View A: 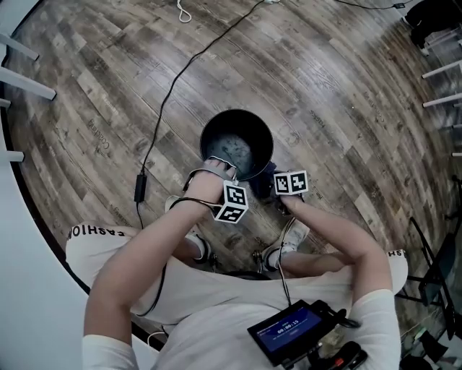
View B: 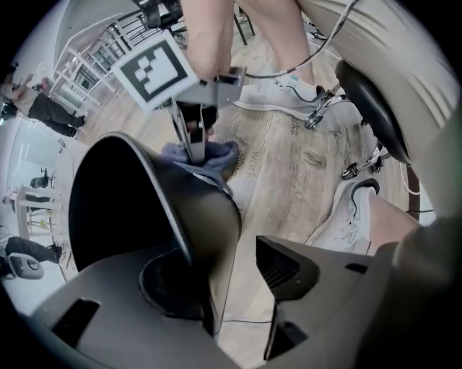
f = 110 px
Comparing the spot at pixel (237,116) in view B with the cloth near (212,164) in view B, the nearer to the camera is the cloth near (212,164) in view B.
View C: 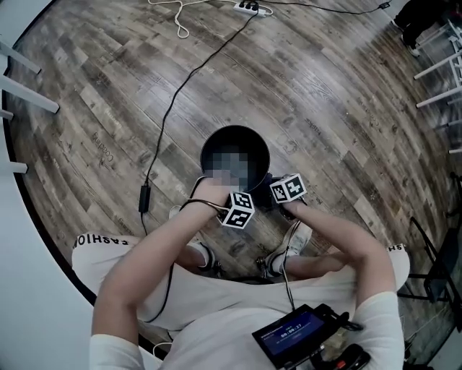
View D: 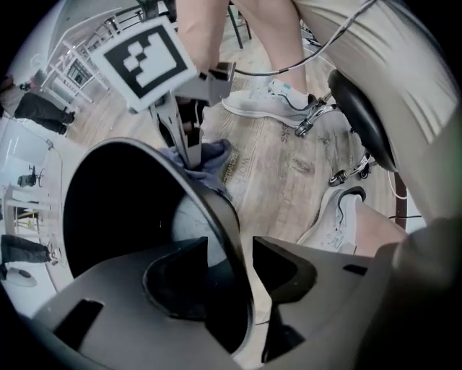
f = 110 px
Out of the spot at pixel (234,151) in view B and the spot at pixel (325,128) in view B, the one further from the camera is the spot at pixel (325,128) in view B.
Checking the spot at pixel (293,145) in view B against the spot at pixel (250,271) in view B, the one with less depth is the spot at pixel (250,271) in view B.
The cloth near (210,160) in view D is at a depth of 0.201 metres.
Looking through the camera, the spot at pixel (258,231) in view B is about 0.268 metres away.
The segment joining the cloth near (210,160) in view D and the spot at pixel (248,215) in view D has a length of 0.175 metres.
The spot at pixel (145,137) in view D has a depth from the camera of 0.347 metres.
